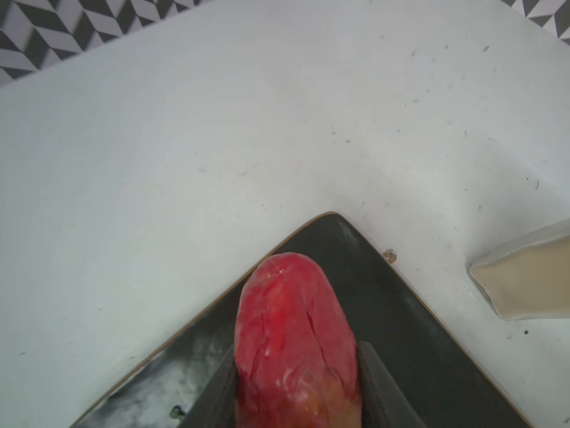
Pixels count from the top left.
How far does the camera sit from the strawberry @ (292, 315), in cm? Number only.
7.8

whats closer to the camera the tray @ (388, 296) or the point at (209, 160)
tray @ (388, 296)

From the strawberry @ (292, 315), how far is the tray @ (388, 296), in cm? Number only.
10.8

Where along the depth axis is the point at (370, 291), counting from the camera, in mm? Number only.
160

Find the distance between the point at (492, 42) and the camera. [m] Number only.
0.301

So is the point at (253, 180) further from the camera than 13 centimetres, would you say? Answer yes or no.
Yes

